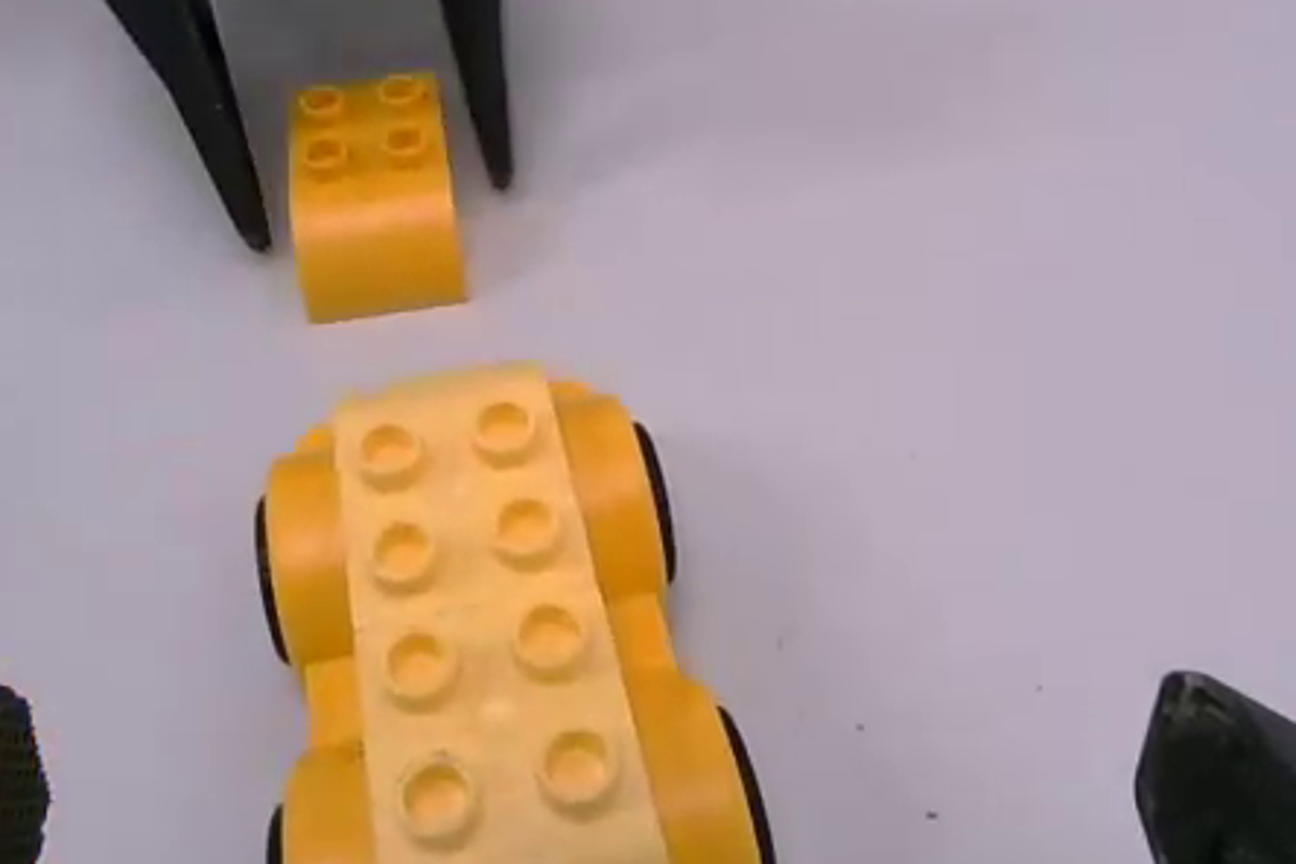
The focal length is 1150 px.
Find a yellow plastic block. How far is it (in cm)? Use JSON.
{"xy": [372, 167], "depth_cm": 22.3}
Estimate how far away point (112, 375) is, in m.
0.222
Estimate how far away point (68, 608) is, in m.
0.190
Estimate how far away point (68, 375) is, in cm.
22.2
